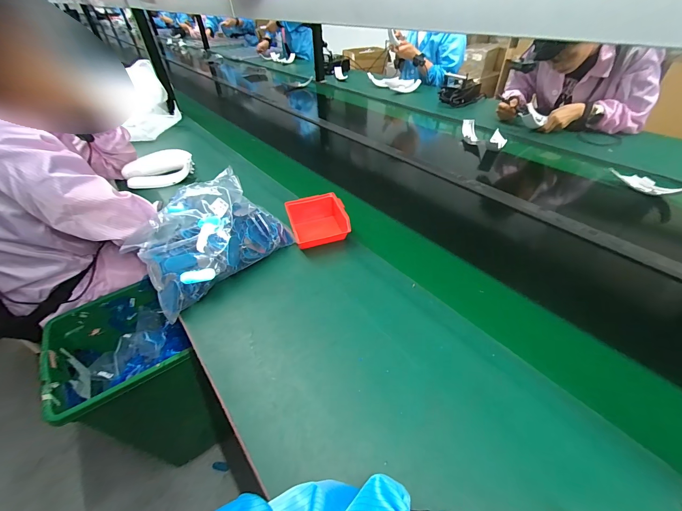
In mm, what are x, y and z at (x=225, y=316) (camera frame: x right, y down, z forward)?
(-210, 111, 547)

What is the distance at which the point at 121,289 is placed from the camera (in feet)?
2.750

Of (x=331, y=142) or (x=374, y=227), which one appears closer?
(x=374, y=227)

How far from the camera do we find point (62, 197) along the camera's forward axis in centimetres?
60.3

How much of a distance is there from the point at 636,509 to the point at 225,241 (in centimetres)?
67.8

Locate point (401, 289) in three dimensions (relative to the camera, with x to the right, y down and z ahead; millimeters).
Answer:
(113, 64, 558)

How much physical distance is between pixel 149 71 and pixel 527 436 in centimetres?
183.4

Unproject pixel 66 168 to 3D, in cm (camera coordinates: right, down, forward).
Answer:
(-55.8, -17.6, 60.9)

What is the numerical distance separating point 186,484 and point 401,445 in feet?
3.384

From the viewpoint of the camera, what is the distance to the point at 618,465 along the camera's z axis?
366 millimetres

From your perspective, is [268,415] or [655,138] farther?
[655,138]

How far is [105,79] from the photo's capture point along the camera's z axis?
3.803 ft

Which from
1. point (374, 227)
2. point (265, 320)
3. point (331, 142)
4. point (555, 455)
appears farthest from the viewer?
point (331, 142)

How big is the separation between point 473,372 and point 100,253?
0.916 metres

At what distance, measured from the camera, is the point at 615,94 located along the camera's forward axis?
3.646ft

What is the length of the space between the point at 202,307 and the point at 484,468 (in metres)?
0.504

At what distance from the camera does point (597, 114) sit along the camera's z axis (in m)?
1.097

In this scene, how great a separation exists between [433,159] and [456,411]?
1.829m

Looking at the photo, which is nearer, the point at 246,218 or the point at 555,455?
the point at 555,455

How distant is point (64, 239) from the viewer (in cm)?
66.7

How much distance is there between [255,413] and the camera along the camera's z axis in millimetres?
421

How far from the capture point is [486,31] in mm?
312

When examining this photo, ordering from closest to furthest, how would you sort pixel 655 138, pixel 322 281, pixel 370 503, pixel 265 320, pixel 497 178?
pixel 370 503, pixel 265 320, pixel 322 281, pixel 655 138, pixel 497 178
